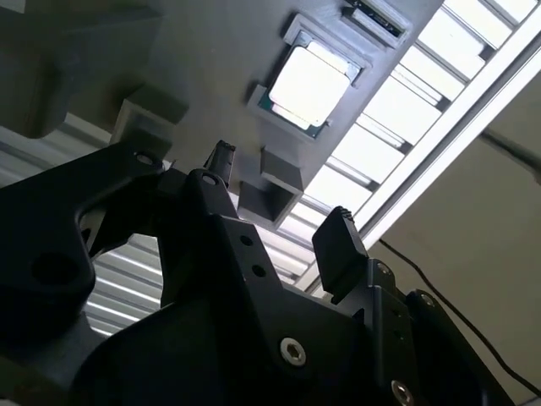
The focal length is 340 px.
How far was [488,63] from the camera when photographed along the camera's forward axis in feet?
0.747

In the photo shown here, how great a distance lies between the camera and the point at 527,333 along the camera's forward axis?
1.603 metres

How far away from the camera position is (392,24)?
0.186 meters

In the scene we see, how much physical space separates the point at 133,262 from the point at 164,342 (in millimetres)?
281

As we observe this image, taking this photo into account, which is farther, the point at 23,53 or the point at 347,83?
the point at 347,83

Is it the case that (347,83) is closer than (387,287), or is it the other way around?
(387,287)

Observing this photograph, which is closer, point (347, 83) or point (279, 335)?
point (279, 335)

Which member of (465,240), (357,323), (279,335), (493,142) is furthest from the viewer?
(465,240)

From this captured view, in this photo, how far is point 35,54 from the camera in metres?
0.089

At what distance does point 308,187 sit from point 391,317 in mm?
193

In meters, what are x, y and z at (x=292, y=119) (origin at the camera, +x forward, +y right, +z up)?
(0.227, 0.016, 0.056)

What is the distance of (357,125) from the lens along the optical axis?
25.0 centimetres

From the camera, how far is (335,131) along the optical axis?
0.244 metres

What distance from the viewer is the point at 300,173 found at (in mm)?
262

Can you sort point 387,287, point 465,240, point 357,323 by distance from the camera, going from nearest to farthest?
1. point 357,323
2. point 387,287
3. point 465,240

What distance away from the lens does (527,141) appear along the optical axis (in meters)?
0.495

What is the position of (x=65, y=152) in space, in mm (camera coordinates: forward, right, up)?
(257, -159, 39)

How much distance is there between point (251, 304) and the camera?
67 millimetres

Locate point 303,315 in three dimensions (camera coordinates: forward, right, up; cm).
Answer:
(8.0, 0.8, -2.7)

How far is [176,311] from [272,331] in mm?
21

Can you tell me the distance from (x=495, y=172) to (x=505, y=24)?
500 mm

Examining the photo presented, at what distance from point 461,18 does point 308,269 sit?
231mm

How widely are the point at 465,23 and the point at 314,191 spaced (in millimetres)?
154
